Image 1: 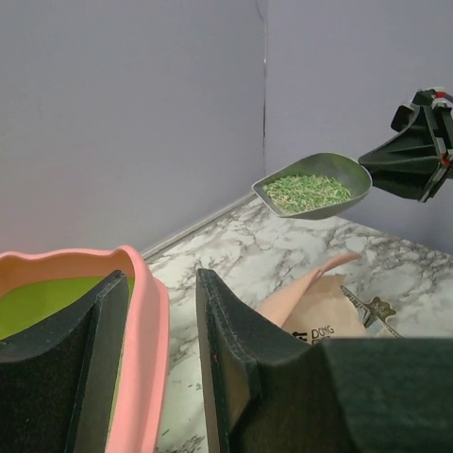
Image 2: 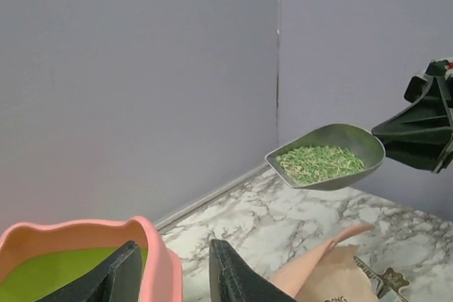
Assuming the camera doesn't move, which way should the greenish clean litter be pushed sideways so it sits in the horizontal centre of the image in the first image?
left
